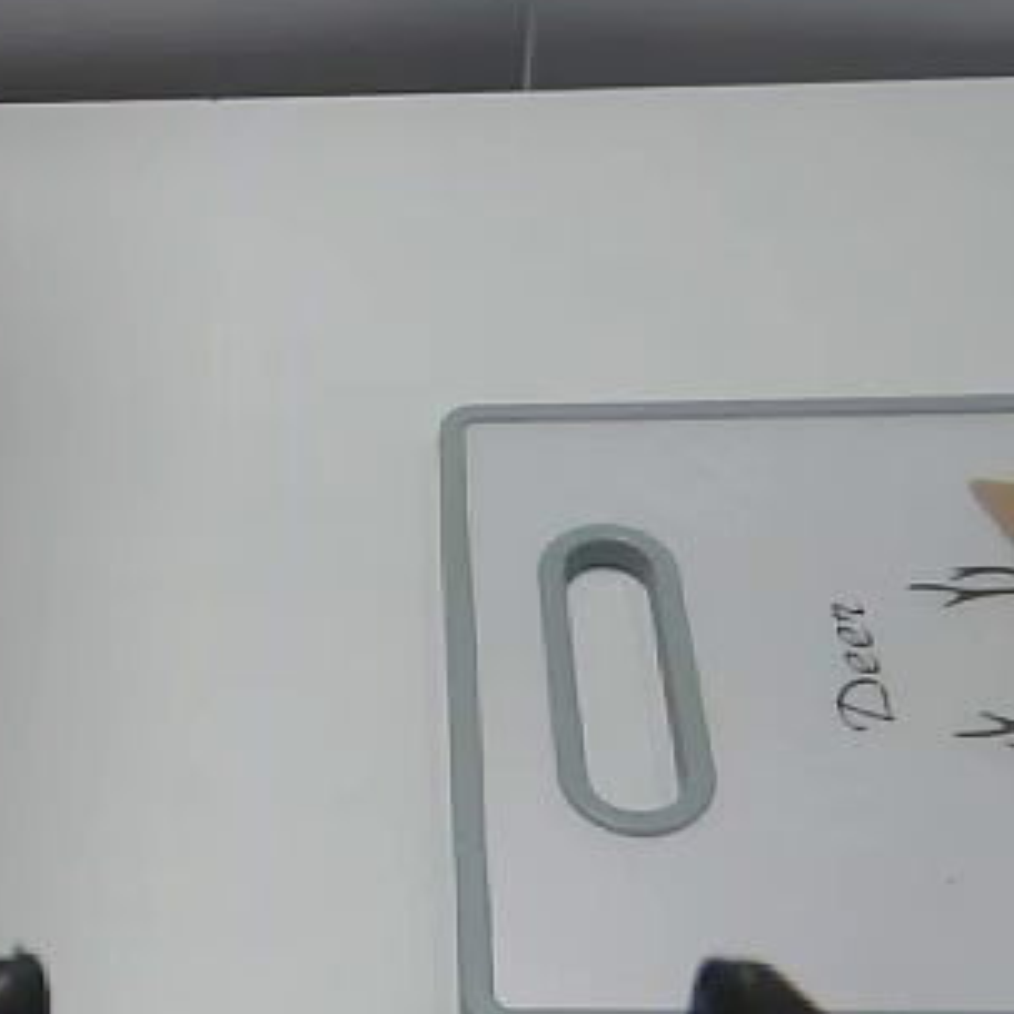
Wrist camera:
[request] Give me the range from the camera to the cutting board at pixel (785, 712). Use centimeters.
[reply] 44.4 cm
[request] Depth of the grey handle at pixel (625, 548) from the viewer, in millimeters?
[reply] 487 mm
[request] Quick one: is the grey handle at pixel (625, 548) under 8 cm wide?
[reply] yes
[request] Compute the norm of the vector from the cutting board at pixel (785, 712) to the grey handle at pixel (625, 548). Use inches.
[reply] 2.9 in
